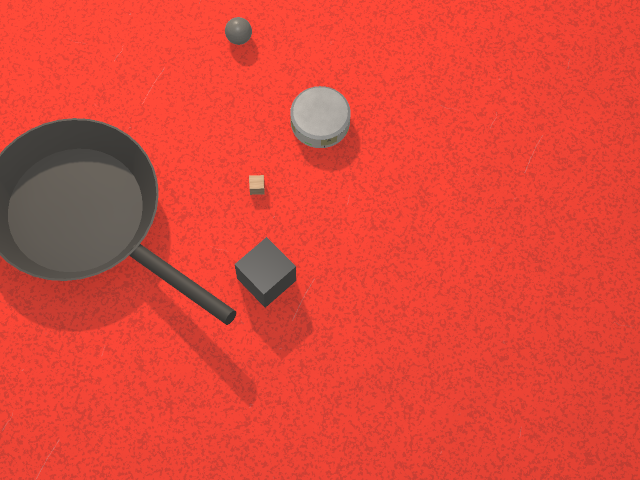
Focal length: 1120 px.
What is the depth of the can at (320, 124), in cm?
163.4
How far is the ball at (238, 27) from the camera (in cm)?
161.8
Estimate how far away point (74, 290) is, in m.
1.511
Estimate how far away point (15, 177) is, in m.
1.560
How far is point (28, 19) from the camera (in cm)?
166.5
